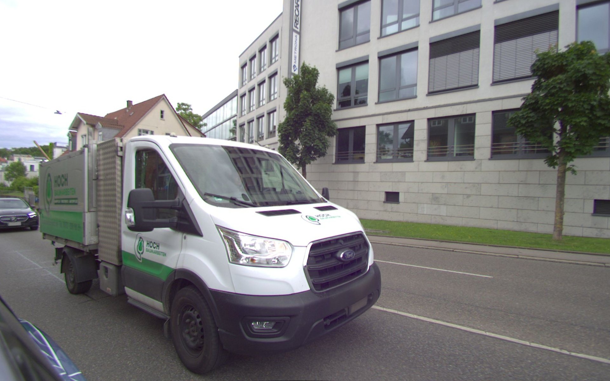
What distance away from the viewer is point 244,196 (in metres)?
4.41

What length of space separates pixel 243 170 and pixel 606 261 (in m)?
8.56

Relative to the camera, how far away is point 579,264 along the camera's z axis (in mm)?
7392

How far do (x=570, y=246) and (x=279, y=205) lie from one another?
9.62m

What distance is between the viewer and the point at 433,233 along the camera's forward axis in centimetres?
1227

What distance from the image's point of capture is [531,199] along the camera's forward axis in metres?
12.6

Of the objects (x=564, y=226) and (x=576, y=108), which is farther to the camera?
(x=564, y=226)

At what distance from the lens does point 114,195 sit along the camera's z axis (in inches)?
138

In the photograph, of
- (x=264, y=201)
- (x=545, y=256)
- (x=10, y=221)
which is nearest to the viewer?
(x=264, y=201)

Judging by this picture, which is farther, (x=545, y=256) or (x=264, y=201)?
(x=545, y=256)

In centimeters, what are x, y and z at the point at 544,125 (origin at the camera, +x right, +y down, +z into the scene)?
(775, -207, 1042)

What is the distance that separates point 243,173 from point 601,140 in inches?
432

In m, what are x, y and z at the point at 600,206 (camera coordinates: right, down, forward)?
(10.55, 0.55, 11.51)

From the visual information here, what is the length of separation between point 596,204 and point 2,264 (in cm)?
1784

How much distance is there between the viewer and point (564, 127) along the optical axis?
33.3 ft

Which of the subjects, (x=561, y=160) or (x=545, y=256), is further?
(x=561, y=160)

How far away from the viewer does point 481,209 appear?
541 inches

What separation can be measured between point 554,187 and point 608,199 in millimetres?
1532

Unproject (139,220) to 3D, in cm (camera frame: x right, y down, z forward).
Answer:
(-222, 39, 420)

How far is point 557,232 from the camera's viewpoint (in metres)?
12.1

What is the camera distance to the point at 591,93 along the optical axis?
361 inches

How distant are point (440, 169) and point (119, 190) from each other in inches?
553

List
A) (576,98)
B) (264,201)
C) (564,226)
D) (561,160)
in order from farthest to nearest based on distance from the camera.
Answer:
(564,226)
(561,160)
(576,98)
(264,201)
